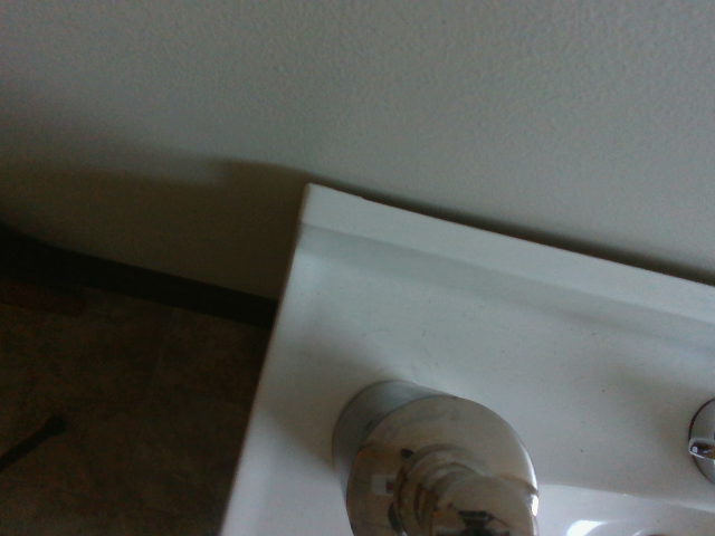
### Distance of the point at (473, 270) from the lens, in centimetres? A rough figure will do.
Approximately 34 cm.

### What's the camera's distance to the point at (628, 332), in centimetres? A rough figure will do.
Somewhere near 39 cm.

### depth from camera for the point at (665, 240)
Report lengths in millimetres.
Maybe 326 mm.

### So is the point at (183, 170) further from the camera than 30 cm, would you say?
Yes.

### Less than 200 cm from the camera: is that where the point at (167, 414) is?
Yes.

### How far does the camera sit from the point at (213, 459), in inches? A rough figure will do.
I'd say 47 in.

